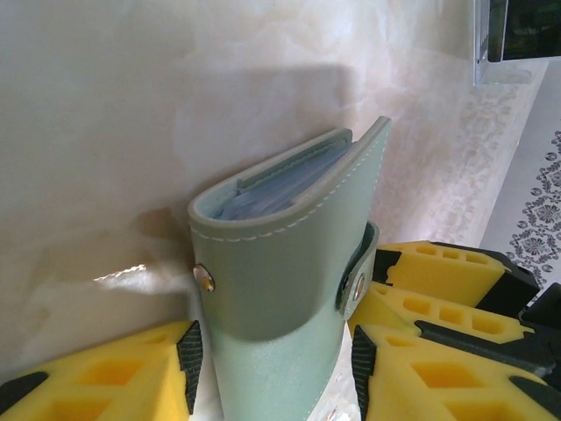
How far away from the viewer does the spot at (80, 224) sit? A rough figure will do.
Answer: roughly 7 cm
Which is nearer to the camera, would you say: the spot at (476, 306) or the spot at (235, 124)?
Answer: the spot at (235, 124)
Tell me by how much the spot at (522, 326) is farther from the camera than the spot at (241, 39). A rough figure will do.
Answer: roughly 4 cm
